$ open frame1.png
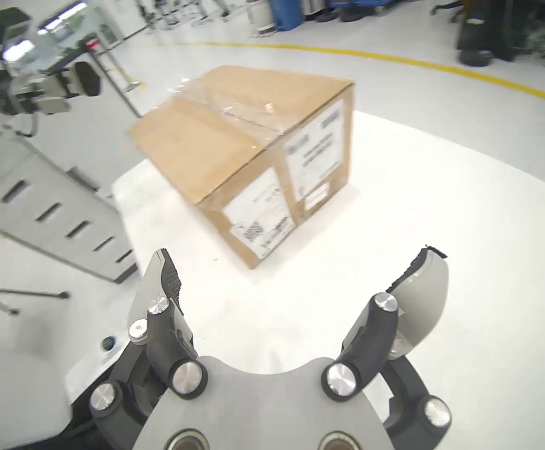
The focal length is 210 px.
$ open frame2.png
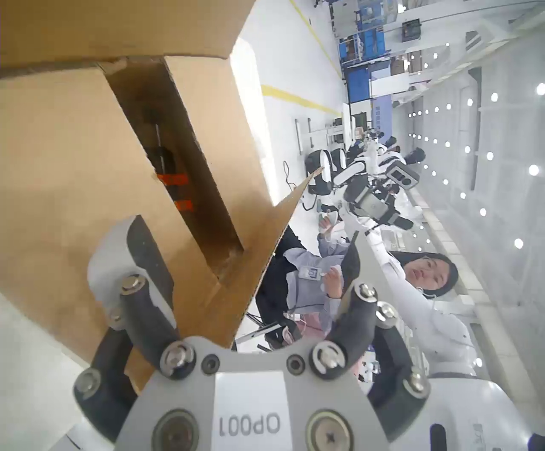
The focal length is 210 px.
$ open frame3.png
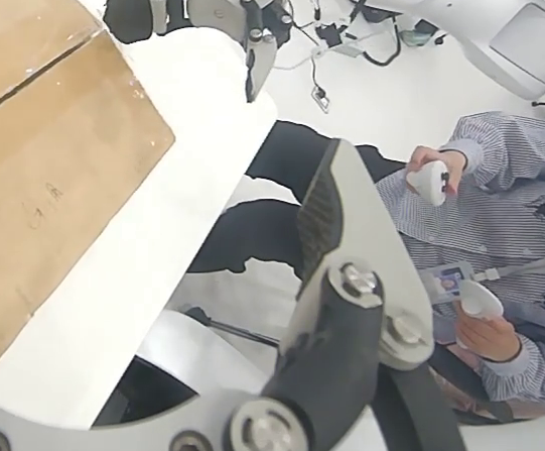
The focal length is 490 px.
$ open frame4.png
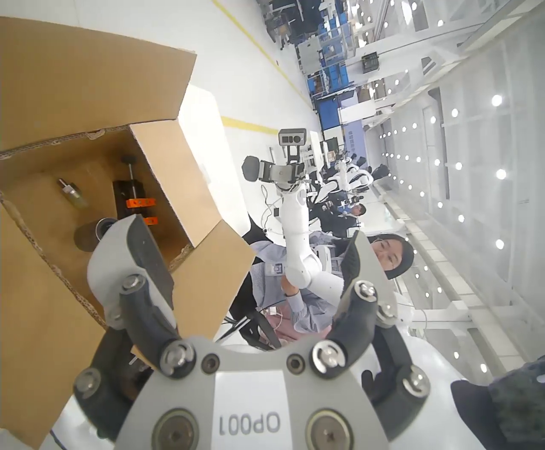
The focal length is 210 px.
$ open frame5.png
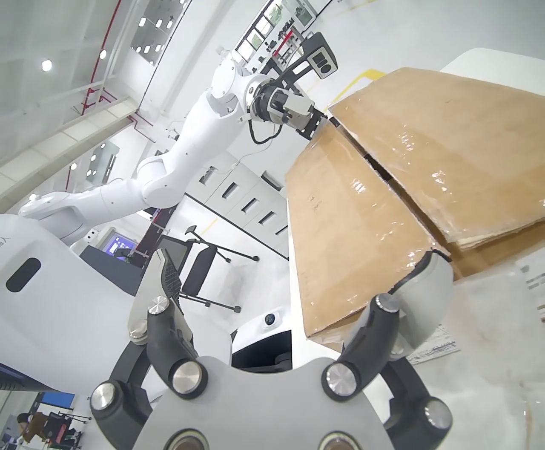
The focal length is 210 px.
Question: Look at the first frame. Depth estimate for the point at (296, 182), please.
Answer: It's about 11.1 inches away.

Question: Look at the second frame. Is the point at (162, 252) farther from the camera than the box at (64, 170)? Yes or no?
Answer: Yes.

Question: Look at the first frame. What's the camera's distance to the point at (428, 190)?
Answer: 12.6 inches or so.

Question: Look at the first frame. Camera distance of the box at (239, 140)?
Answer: Depth: 9.5 inches.

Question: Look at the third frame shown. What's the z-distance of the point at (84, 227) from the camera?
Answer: 13.0 inches, roughly.

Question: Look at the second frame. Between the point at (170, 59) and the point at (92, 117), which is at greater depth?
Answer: The point at (170, 59) is more distant.

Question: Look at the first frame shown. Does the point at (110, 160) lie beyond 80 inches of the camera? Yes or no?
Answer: No.

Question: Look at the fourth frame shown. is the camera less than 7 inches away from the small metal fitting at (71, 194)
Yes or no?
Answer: No.

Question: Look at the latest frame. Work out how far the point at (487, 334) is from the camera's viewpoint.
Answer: That's 7.8 inches.

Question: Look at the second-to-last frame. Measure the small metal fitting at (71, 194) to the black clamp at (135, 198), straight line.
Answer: I'd say 4.4 inches.

